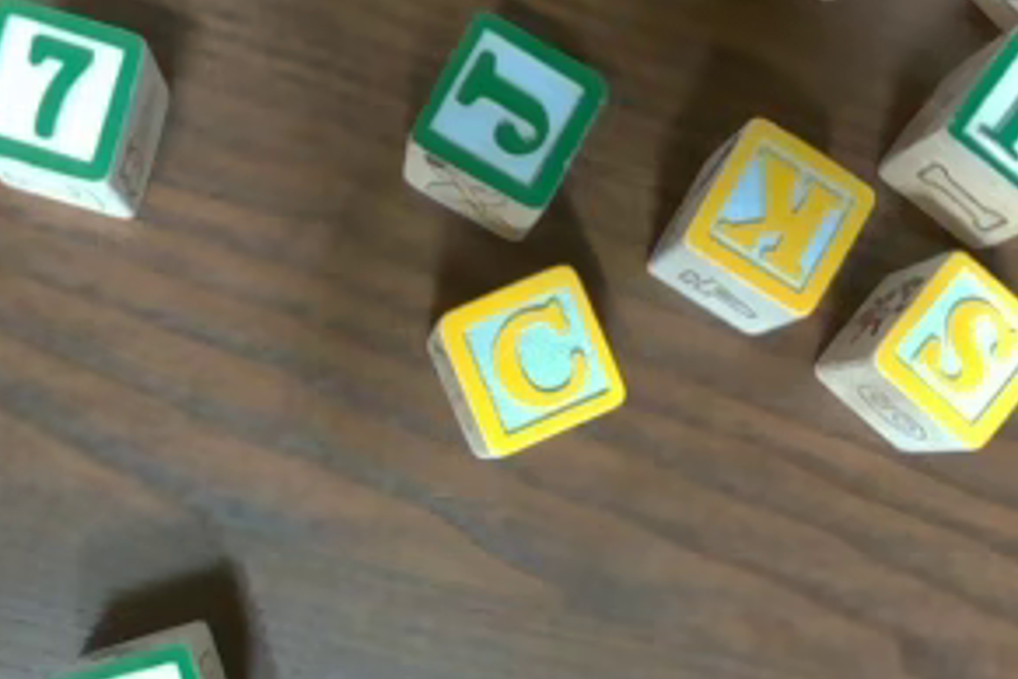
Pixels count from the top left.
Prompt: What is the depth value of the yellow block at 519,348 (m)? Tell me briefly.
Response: Along the camera's viewing axis, the yellow block at 519,348 is 0.222 meters out.

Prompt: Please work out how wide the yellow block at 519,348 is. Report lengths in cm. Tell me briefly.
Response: The real width of the yellow block at 519,348 is roughly 3.2 centimeters.

